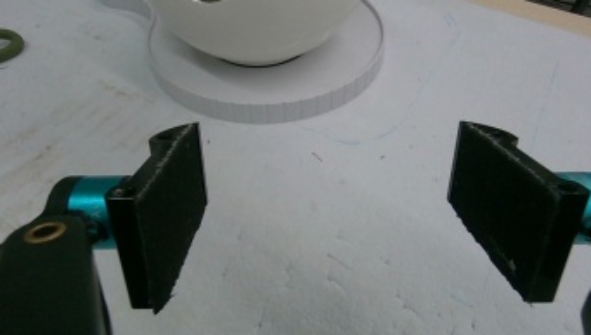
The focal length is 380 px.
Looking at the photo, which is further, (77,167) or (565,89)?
(565,89)

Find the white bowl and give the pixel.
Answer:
(260, 21)

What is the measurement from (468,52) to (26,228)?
28.2 centimetres

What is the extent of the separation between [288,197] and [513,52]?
0.669 feet

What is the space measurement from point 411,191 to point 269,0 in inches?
4.61

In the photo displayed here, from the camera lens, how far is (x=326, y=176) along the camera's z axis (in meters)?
0.199

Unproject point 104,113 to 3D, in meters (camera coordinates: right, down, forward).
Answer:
(-0.117, -0.033, 0.231)

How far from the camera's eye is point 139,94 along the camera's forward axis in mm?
242

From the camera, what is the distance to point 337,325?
15.1 centimetres

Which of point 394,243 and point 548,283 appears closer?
point 548,283

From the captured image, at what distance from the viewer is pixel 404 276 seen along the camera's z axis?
0.164 metres

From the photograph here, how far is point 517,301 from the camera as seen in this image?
6.18 inches

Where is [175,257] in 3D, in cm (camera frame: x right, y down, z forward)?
(-2.8, 2.1, 8.8)

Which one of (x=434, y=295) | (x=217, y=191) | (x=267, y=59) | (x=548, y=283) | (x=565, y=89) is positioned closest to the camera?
(x=548, y=283)

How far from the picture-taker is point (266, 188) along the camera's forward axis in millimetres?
195

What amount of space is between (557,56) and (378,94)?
141mm

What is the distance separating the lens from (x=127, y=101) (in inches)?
9.37

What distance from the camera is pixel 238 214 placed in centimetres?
18.5
